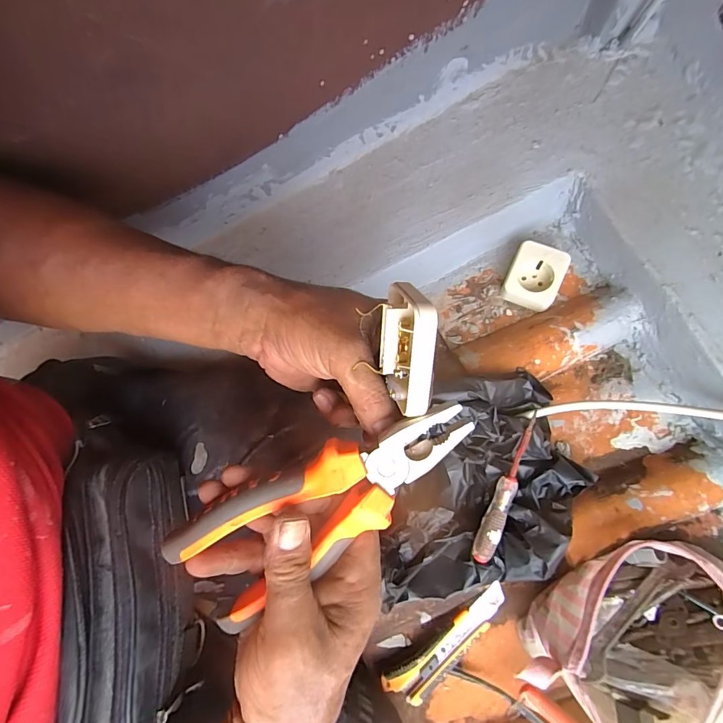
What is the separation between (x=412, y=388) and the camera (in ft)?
0.724

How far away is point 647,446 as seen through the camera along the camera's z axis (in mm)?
417

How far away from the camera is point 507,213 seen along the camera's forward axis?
42.6 cm

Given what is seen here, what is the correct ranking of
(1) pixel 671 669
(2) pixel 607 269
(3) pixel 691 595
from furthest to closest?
(2) pixel 607 269
(3) pixel 691 595
(1) pixel 671 669

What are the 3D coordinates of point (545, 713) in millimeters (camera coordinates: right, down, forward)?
(171, 325, 372)

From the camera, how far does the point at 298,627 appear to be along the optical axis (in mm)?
210

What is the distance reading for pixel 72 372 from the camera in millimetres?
403

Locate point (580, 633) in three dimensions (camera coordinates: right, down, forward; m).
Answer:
(0.183, 0.226, 0.333)

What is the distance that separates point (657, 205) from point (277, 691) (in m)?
0.491

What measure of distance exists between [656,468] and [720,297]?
0.173m

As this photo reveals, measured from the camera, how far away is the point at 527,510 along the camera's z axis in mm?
393

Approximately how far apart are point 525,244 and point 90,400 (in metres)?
0.474

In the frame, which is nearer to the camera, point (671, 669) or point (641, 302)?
point (671, 669)

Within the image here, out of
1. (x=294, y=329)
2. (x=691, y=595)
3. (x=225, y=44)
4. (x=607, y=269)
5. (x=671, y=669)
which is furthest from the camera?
(x=607, y=269)

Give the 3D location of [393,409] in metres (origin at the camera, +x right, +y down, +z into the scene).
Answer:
(0.020, 0.029, 0.242)

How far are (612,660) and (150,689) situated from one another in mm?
377

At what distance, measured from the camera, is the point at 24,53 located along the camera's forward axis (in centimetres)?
25.1

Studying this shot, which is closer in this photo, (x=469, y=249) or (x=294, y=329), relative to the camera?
(x=294, y=329)

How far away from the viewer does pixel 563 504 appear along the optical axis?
386 mm

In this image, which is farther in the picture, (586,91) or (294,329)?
(586,91)

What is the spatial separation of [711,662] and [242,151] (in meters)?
0.625

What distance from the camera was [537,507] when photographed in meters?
0.394

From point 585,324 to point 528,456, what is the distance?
15.1cm
